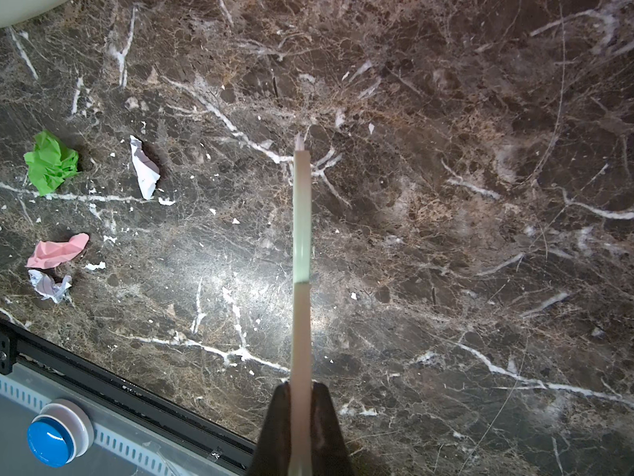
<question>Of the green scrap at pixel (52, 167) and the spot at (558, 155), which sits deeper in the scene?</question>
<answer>the green scrap at pixel (52, 167)</answer>
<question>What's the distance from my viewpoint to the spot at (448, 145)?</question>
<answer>~0.254 m</answer>
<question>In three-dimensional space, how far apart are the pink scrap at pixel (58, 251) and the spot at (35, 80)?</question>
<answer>~0.185 m</answer>
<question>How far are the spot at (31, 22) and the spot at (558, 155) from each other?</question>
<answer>~0.540 m</answer>
